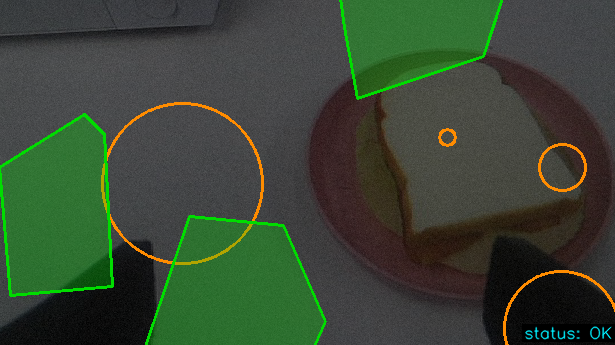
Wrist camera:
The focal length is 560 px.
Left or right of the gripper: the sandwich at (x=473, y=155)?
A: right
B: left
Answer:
A
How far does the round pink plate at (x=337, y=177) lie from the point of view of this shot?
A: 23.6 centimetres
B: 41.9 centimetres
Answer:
B
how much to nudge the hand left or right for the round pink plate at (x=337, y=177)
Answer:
1.9 centimetres right
